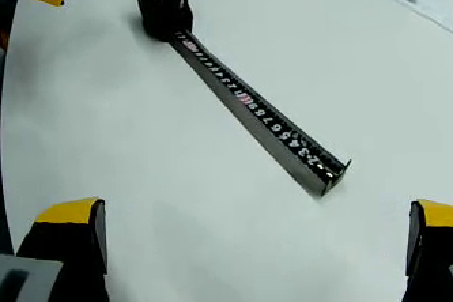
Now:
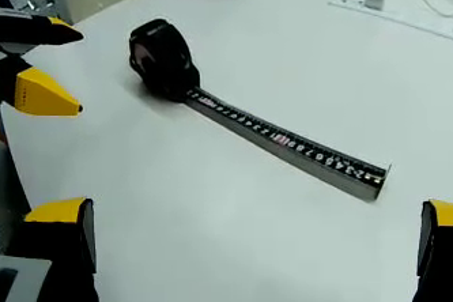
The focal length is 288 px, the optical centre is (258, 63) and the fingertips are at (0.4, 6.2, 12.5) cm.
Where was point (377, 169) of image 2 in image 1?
[335, 162]
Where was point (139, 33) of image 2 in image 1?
out of view
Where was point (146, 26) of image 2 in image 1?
out of view
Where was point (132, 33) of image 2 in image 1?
out of view
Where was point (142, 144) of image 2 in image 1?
[117, 70]
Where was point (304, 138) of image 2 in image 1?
[268, 103]
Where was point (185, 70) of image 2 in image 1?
[178, 9]
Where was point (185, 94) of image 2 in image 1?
[173, 34]
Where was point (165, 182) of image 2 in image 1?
[119, 110]
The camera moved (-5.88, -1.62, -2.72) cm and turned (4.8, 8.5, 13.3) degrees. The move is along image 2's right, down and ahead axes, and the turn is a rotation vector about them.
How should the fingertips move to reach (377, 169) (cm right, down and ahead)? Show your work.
Match in image 1: (335, 162)
Lens distortion: too large to triangulate
Estimated depth ≈ 21.8 cm
Right of the camera ≈ 10.2 cm
Down from the camera ≈ 9.1 cm
From the fingertips = (right, down, depth) − fingertips = (10.2, 9.1, 21.8) − (0.4, 6.2, 12.5) = (9.8, 2.9, 9.3) cm
Between the fingers? no
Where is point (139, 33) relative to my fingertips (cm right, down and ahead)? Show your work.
Match in image 1: out of view, so can't triangulate
Estimated depth ≈ 31.0 cm
Right of the camera ≈ -13.6 cm
Down from the camera ≈ -3.4 cm
From the fingertips = (right, down, depth) − fingertips = (-13.6, -3.4, 31.0) − (0.4, 6.2, 12.5) = (-14.0, -9.6, 18.5) cm
Between the fingers? no
